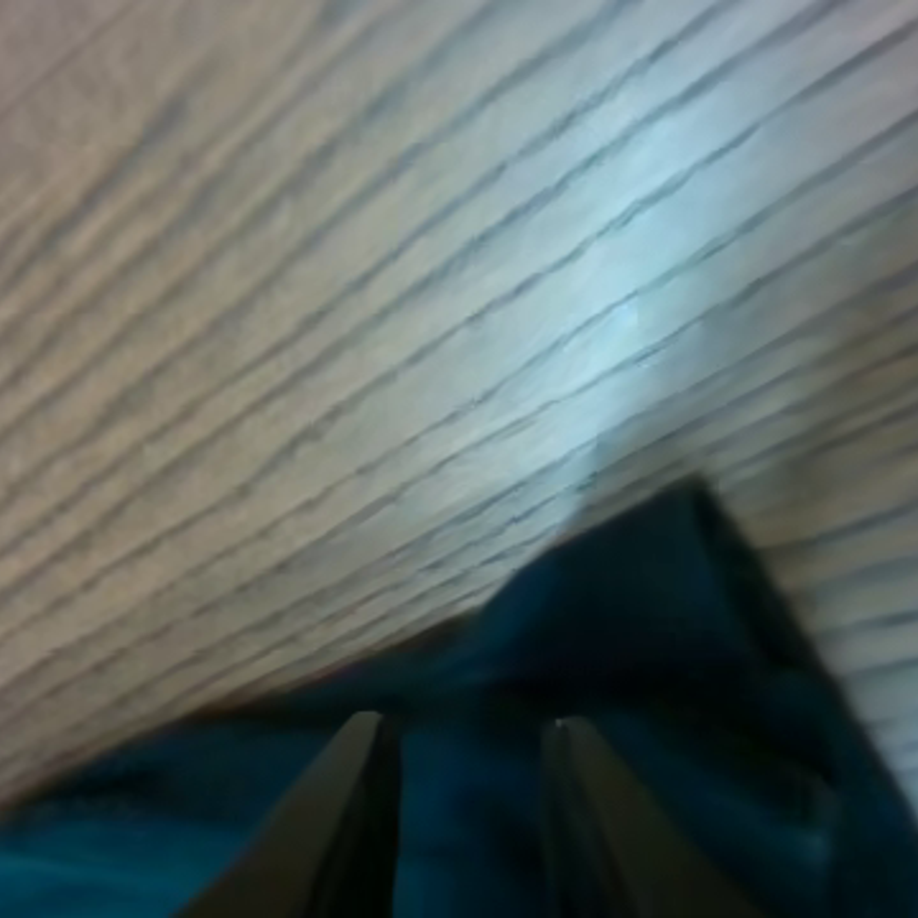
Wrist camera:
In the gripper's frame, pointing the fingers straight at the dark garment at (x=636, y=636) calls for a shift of 3 centimetres to the right and 2 centimetres down.
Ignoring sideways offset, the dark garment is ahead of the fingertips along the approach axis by 5 centimetres.
